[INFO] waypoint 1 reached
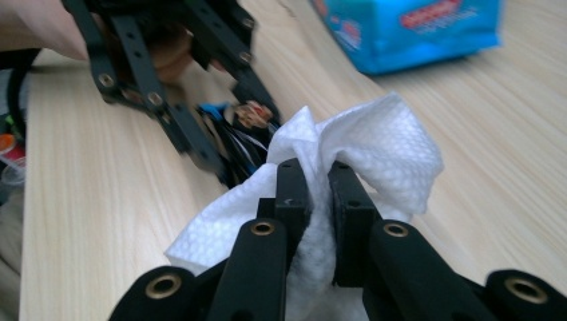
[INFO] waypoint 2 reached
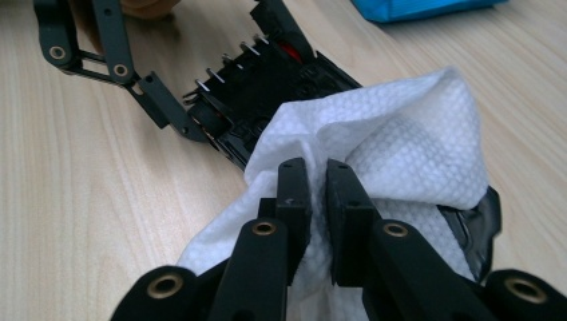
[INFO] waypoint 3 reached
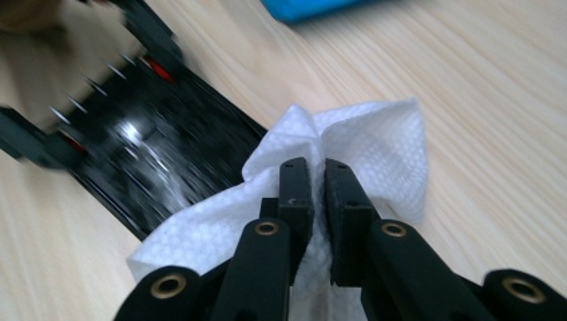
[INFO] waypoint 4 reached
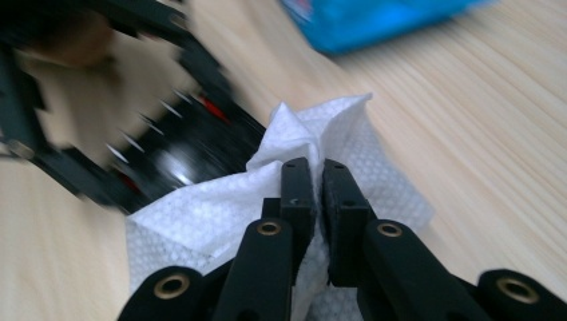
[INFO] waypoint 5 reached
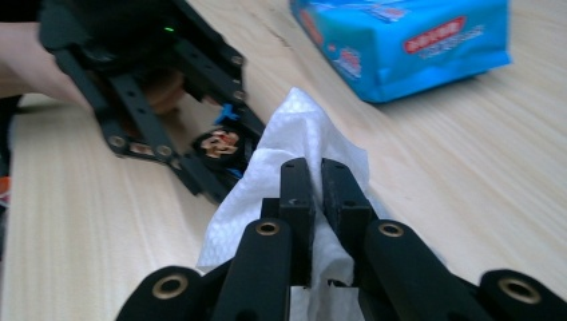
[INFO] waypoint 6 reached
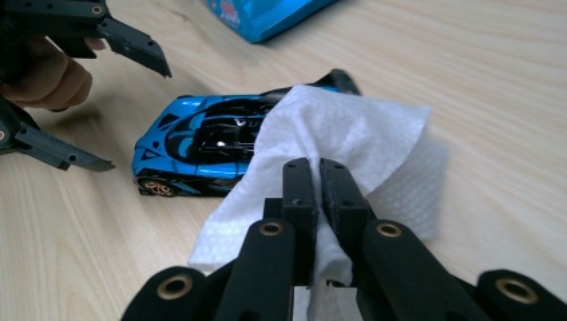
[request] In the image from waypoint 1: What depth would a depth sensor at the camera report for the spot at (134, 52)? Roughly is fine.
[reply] 14 centimetres
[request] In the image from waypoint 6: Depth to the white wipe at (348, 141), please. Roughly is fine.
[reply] 12 centimetres
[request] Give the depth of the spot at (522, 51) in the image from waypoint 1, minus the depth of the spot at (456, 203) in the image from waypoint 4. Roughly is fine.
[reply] 12 centimetres
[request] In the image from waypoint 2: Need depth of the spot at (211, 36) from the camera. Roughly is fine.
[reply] 21 centimetres
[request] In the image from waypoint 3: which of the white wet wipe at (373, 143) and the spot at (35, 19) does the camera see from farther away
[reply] the spot at (35, 19)
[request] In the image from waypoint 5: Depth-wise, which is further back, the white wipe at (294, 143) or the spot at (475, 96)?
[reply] the spot at (475, 96)
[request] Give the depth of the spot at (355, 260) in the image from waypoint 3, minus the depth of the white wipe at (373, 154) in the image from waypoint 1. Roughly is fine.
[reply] -3 centimetres
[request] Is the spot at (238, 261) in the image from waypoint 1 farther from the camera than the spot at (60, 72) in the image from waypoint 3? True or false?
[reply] false
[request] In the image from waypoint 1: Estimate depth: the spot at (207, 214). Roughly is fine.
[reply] 10 centimetres
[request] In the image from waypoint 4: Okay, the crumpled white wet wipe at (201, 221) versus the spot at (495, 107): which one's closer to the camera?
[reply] the crumpled white wet wipe at (201, 221)
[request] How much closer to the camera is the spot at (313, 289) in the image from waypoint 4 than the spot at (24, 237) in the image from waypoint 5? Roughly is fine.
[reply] 11 centimetres
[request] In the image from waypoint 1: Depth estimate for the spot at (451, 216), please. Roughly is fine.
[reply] 18 centimetres
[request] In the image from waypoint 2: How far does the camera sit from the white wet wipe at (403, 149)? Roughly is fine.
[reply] 10 centimetres
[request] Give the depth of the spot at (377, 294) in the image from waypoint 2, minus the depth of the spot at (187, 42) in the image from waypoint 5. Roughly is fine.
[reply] -10 centimetres
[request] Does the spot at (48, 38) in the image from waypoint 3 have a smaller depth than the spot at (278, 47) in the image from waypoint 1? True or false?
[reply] true
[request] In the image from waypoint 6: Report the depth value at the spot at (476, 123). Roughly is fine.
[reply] 16 centimetres
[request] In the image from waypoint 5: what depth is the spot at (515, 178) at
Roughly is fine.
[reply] 19 centimetres
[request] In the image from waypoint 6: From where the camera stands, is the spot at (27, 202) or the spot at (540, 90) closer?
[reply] the spot at (540, 90)
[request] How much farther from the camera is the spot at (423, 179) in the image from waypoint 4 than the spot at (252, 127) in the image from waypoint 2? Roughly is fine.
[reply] 3 centimetres
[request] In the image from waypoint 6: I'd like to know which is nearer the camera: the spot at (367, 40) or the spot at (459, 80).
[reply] the spot at (459, 80)
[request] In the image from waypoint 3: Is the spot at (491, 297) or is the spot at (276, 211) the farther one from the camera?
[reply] the spot at (276, 211)
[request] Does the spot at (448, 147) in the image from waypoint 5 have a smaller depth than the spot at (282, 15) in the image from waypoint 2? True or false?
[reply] false
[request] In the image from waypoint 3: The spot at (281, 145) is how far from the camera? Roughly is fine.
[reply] 10 centimetres
